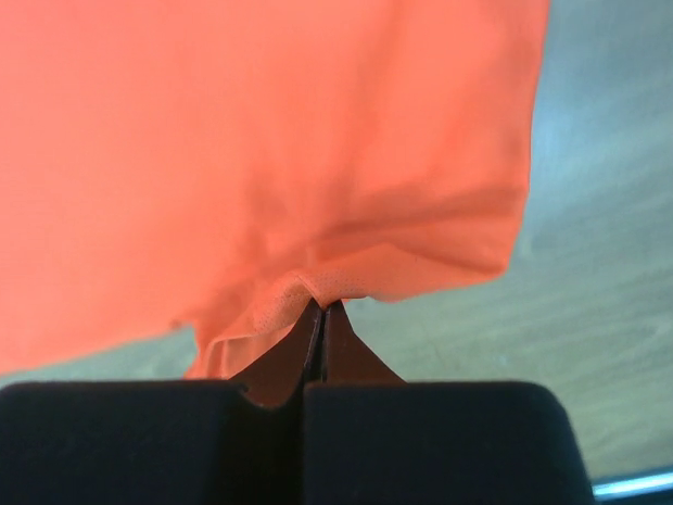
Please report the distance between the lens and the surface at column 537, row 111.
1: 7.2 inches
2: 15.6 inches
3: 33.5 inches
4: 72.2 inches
1
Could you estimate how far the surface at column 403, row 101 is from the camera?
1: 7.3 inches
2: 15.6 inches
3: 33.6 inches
1
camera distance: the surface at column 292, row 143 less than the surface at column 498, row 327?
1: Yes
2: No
1
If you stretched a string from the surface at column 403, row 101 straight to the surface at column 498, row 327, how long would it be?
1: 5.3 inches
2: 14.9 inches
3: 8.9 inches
1
